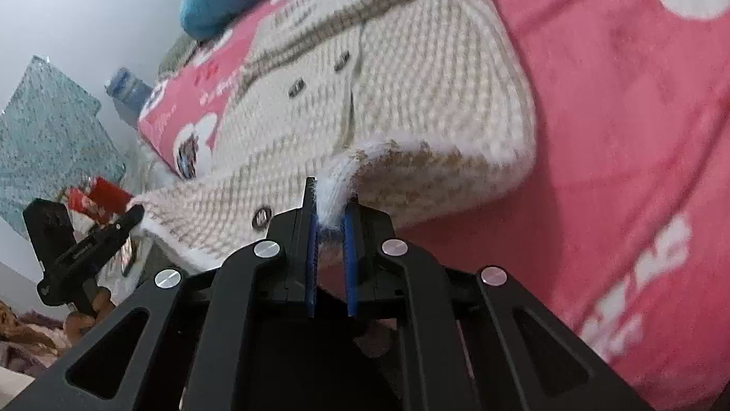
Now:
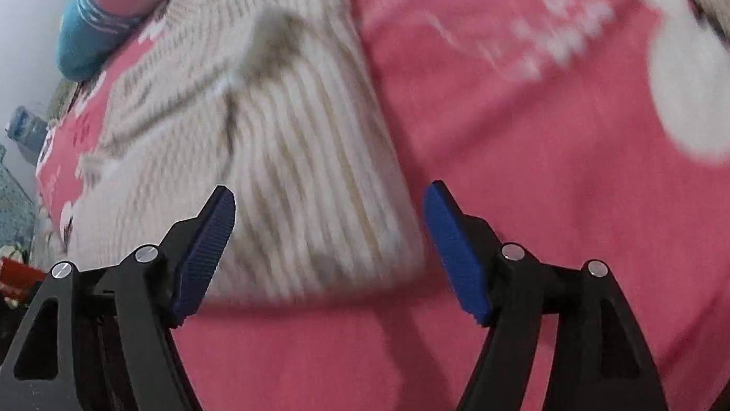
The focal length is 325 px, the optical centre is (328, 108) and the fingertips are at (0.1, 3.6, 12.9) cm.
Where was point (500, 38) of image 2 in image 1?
out of view
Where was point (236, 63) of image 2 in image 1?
out of view
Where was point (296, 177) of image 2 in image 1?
[432, 49]
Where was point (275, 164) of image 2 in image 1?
[418, 44]
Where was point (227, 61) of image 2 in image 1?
out of view
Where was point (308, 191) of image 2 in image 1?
[438, 56]
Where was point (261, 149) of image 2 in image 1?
[408, 38]
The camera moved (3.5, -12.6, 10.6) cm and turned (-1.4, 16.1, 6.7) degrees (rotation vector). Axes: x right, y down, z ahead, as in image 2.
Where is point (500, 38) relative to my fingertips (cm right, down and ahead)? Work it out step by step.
Same point in image 1: out of view, so can't triangulate
Depth ~ 18.6 cm
Right of the camera ~ 11.1 cm
Down from the camera ~ -4.5 cm
From the fingertips = (right, down, depth) - fingertips = (11.1, -4.5, 18.6) - (0.1, 3.6, 12.9) = (11.0, -8.1, 5.7) cm
If I closed now, would that point be between the fingertips? no
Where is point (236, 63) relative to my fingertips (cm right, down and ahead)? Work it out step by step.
Same point in image 1: out of view, so can't triangulate
Depth ~ 27.3 cm
Right of the camera ~ -8.0 cm
Down from the camera ~ -4.0 cm
From the fingertips = (right, down, depth) - fingertips = (-8.0, -4.0, 27.3) - (0.1, 3.6, 12.9) = (-8.1, -7.6, 14.4) cm
If I closed now, would that point be between the fingertips? no
